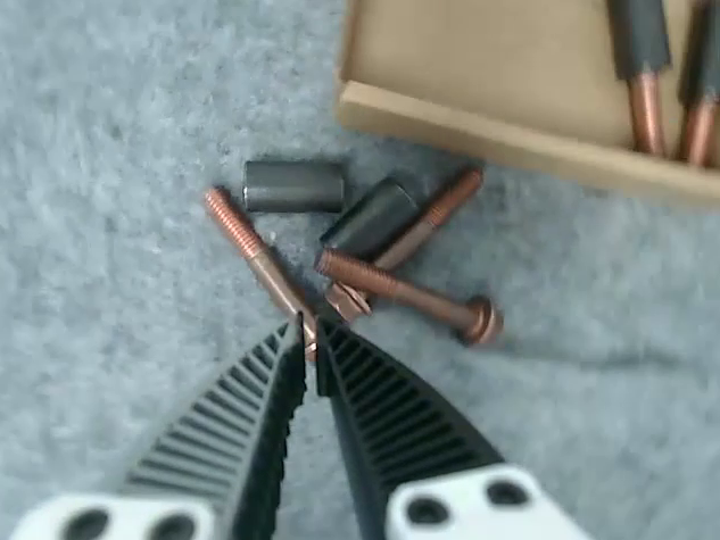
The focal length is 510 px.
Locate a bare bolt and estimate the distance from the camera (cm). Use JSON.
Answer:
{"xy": [405, 291], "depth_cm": 17.8}

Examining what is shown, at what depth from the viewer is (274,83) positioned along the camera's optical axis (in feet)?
0.612

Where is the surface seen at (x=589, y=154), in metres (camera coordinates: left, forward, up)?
(-0.074, 0.167, 0.038)

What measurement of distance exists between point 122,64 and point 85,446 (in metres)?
0.138

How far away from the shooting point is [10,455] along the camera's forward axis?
18.5cm

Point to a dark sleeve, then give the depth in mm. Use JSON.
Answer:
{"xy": [371, 219], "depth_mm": 179}

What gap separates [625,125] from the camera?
0.653 ft

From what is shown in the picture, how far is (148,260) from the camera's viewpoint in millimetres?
186

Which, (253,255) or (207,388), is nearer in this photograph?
(207,388)

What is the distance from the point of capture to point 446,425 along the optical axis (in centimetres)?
9.2

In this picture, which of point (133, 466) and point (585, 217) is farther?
point (585, 217)

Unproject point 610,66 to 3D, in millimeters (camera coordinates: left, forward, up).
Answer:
(-95, 197, 77)

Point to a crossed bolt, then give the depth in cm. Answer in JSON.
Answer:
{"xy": [445, 202], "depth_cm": 18.5}

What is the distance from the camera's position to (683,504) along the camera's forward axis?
197mm

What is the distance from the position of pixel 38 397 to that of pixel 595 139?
8.95 inches

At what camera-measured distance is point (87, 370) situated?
18.5 centimetres

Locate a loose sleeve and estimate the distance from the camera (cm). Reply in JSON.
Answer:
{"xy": [294, 185], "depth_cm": 17.5}

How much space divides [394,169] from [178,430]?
128 millimetres

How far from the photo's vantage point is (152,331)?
186 mm

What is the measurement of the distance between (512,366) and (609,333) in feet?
0.123
